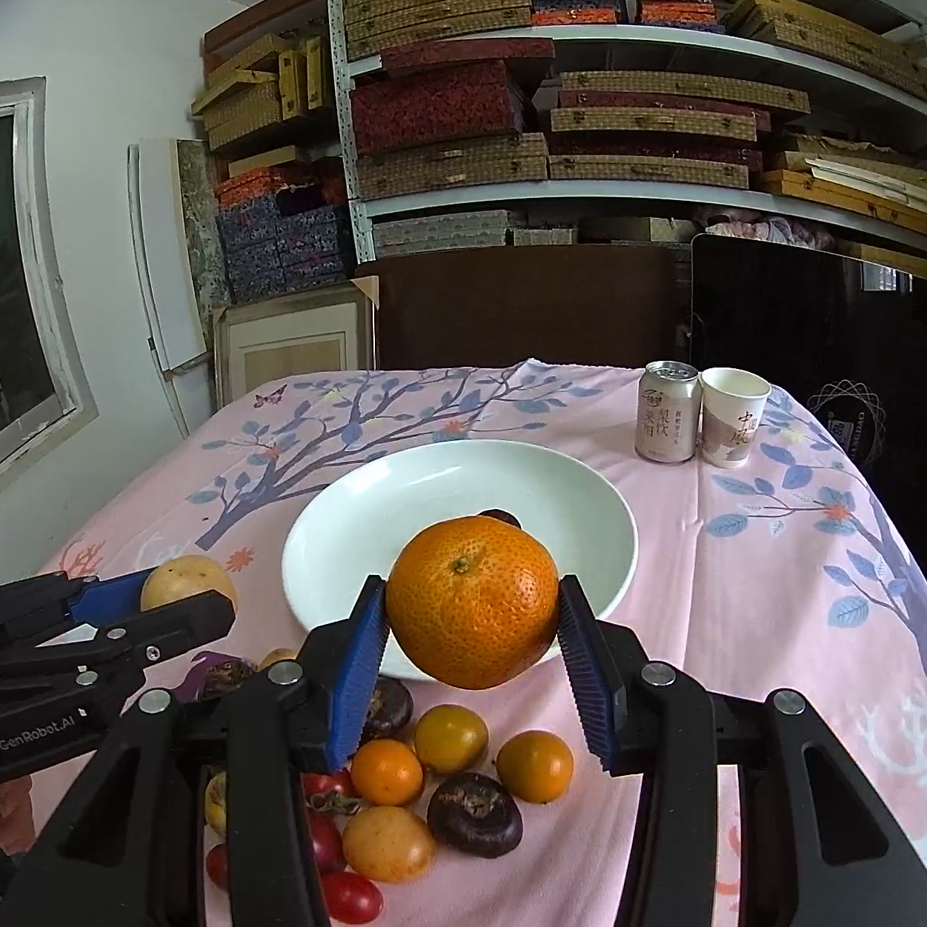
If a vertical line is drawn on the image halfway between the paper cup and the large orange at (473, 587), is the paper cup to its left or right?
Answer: right
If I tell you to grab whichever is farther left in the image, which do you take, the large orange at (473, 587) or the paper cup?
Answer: the large orange
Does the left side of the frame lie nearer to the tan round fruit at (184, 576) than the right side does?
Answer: yes
